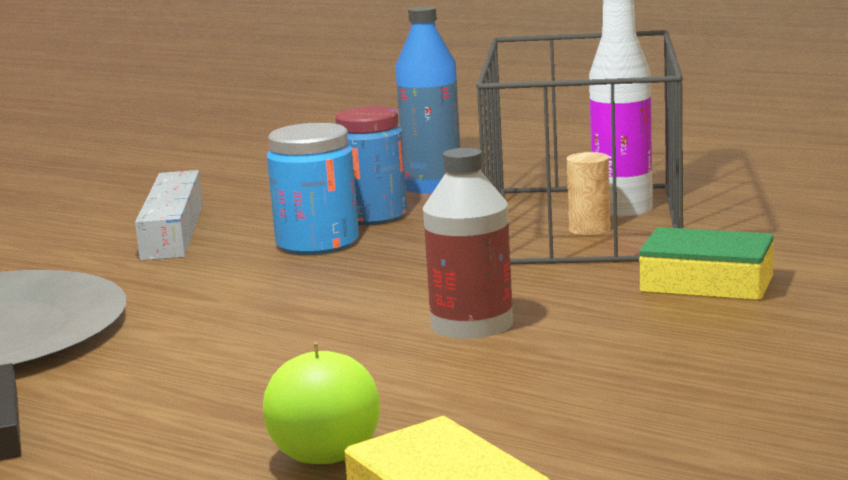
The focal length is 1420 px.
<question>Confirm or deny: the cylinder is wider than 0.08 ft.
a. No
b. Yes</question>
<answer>b</answer>
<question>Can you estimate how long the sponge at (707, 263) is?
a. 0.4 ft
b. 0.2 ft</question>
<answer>a</answer>
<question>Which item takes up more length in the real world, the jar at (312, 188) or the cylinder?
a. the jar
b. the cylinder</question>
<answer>a</answer>
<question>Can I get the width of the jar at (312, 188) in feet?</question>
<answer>0.3 ft</answer>
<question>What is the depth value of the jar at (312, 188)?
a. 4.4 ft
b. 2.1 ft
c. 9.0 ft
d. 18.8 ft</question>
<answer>a</answer>
